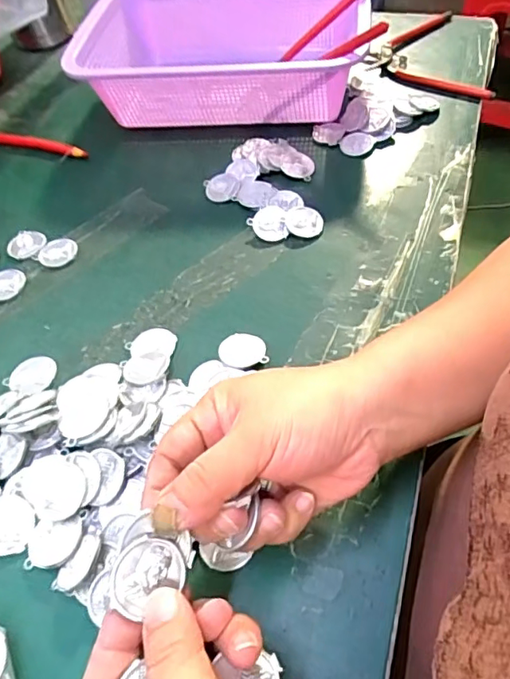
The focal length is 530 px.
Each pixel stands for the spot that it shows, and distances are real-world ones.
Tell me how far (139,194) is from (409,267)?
0.785 feet

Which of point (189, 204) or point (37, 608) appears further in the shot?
point (189, 204)

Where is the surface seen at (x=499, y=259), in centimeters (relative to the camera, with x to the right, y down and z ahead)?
(14.2, -4.7, 29.6)

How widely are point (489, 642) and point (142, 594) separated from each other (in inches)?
5.09

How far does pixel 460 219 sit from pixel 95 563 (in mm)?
335

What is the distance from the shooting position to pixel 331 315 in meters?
0.361

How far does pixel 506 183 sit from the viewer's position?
1452 mm

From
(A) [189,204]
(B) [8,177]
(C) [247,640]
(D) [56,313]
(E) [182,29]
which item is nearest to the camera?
(C) [247,640]

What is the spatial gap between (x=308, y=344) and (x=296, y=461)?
13.4cm

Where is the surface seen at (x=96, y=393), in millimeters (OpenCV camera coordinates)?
(-95, 32, 335)

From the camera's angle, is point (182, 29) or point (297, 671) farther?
point (182, 29)

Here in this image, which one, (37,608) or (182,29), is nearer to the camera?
(37,608)

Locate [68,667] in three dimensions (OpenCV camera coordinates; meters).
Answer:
(-0.086, 0.153, 0.266)

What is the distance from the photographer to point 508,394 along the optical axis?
21.8cm

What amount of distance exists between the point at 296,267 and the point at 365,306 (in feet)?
0.201

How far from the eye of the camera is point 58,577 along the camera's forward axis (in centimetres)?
28.5

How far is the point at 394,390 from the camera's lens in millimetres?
244

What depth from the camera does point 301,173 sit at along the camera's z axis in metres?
0.445

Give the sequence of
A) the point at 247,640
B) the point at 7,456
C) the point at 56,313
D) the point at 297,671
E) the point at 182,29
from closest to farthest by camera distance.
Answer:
the point at 247,640
the point at 297,671
the point at 7,456
the point at 56,313
the point at 182,29

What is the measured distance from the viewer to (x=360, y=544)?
0.904 feet

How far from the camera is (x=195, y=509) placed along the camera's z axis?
0.221 metres

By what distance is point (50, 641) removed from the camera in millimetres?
273

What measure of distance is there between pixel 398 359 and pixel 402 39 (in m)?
0.470
